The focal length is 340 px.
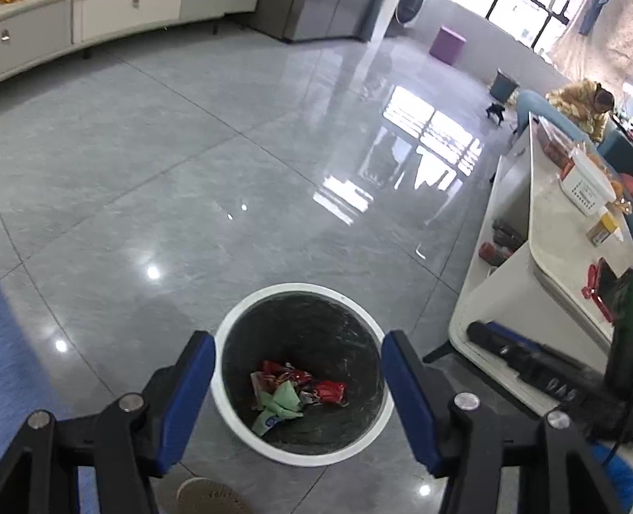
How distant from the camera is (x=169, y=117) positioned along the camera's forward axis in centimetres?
100.6

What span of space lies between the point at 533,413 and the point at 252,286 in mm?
741

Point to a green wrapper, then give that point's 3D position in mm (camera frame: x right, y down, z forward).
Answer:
(279, 405), at (-57, 240, 503)

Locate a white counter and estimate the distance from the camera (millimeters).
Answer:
(556, 230), 545 millimeters

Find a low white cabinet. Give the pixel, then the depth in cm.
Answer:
[85,22], 89.8 cm

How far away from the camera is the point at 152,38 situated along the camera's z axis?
138.5 centimetres

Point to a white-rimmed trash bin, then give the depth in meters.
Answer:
[244,317], 0.420 meters

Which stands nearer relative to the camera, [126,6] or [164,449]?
[164,449]

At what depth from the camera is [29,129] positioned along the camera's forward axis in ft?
2.550

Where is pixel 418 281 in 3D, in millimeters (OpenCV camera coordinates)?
(285, 70, 905)

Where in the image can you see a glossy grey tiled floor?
[173, 164]

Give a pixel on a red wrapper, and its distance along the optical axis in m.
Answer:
(329, 391), 0.520 m

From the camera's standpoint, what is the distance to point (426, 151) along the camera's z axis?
1.411 m

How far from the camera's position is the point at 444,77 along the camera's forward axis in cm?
249.6

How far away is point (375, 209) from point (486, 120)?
1.783 meters

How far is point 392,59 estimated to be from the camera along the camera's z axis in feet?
7.386

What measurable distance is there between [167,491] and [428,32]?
163.61 inches

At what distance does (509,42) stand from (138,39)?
11.459ft

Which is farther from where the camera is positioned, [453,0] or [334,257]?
[453,0]

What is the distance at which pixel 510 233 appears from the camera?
3.014 feet

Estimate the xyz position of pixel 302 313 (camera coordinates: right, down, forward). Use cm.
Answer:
(-2.0, 8.3, 49.4)

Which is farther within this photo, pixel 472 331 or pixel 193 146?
pixel 193 146

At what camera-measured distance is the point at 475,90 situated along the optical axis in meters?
2.650
